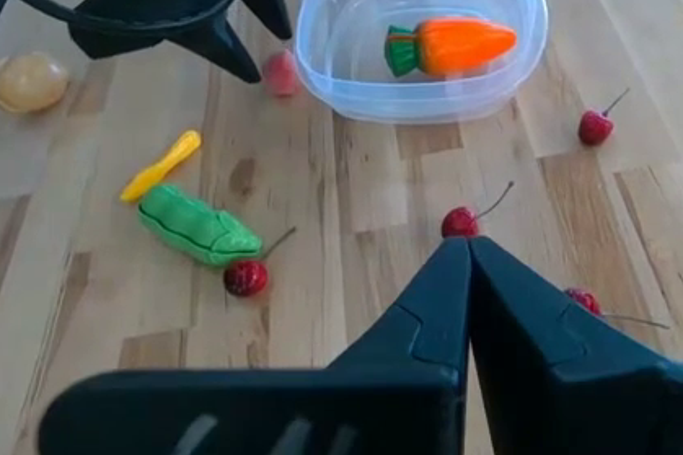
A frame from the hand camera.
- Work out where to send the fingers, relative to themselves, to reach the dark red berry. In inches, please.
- The end effector reaches the dark red berry with its fingertips after moving 4.4 in to the left, 4.5 in down and 6.8 in forward.
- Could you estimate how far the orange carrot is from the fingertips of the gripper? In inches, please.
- The orange carrot is located 11.4 in from the end effector's fingertips.
